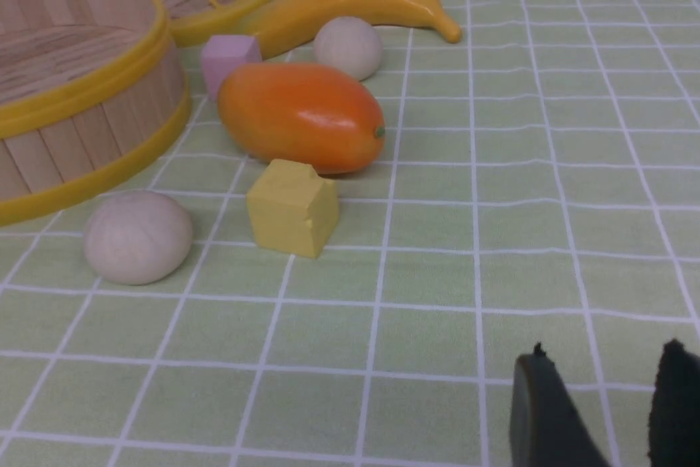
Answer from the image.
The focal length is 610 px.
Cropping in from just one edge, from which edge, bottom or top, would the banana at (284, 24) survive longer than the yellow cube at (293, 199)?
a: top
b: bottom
b
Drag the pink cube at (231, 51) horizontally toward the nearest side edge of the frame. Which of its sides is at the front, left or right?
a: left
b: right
a
